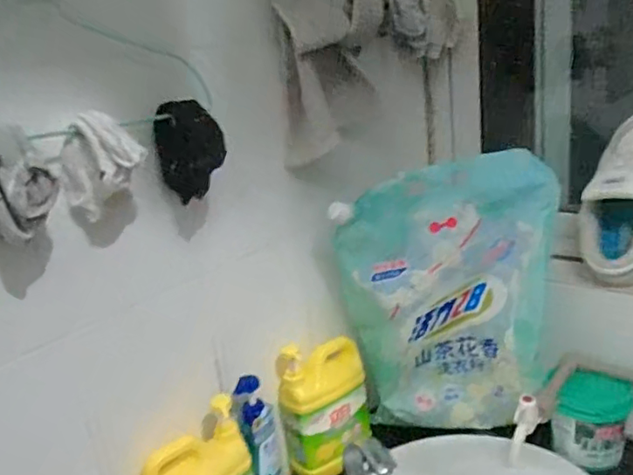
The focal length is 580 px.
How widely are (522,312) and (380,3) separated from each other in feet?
1.783

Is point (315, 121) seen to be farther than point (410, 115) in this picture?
No

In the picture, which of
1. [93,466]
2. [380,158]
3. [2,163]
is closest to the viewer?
[2,163]

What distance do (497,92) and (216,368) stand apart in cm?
70.9

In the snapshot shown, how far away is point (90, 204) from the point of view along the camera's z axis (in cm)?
62.4

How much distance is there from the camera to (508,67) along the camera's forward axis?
1.051m

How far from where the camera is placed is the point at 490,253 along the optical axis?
0.955m

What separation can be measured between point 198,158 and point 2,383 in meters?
0.334

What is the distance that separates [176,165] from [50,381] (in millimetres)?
296

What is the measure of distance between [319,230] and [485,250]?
27.5 cm

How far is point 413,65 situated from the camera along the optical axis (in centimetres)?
102.4

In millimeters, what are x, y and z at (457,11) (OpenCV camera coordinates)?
(248, -398, 1017)

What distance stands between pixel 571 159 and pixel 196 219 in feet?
2.269

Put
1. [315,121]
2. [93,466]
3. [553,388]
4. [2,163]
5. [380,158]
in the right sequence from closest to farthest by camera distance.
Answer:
[2,163] → [93,466] → [315,121] → [553,388] → [380,158]

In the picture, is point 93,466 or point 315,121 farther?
point 315,121

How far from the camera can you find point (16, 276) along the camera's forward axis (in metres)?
0.611

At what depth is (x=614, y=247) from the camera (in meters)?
0.924

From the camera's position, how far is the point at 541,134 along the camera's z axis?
1062 millimetres

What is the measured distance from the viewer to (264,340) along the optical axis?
904mm

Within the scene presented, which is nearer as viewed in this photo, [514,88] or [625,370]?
[625,370]

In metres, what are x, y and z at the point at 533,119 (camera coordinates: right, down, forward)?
(0.399, -0.217, 1.063)

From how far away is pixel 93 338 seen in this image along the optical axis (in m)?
0.706

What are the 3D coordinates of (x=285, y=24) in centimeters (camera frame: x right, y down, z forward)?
(-4.1, -28.3, 76.2)
